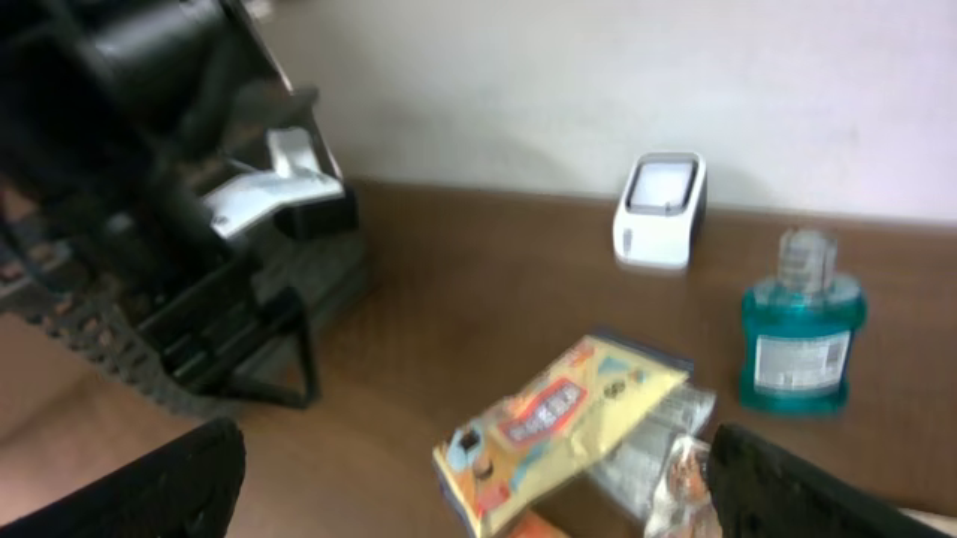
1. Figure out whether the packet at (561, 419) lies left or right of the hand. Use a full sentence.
In this image, the packet at (561, 419) sits on the gripper's right.
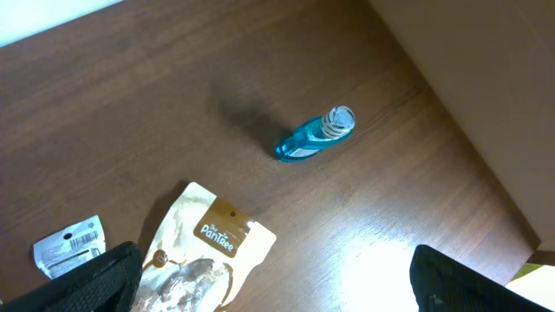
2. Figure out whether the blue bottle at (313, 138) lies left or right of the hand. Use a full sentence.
In this image, the blue bottle at (313, 138) sits on the gripper's right.
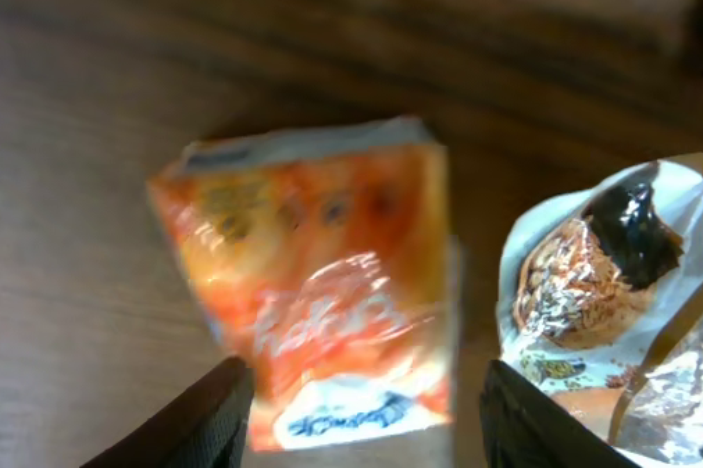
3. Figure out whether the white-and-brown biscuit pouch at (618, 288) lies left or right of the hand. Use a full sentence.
In this image, the white-and-brown biscuit pouch at (618, 288) sits on the gripper's right.
